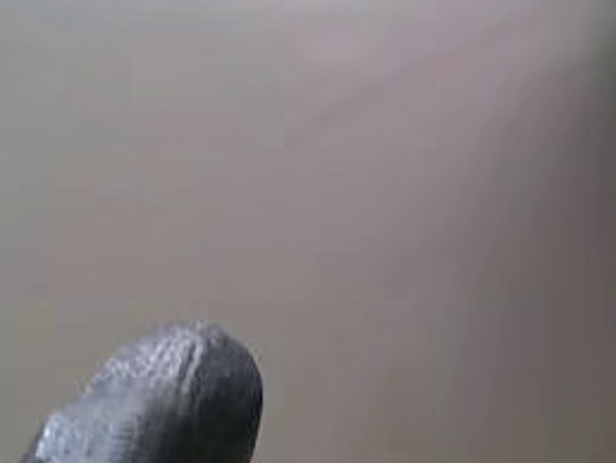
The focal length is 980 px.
Input: Check: pixel [416, 151] nearer than 15 inches to camera? Answer yes or no.
Output: no
Input: Check: pixel [242, 409] nearer than 7 inches to camera? Answer yes or no.
Output: yes
Input: Check: pixel [509, 96] nearer than 9 inches to camera? Answer yes or no.
Output: no
Input: Check: pixel [151, 68] nearer than 30 inches to camera? Answer yes or no.
Output: yes
Input: Check: pixel [342, 158] nearer than 40 inches to camera? Answer yes or no.
Output: yes
Input: Check: pixel [144, 449] nearer than 1.5 inches to camera? Answer yes or no.
Output: no
Input: Depth of pixel [330, 194] from the viewer?
Output: Its depth is about 18.6 inches.
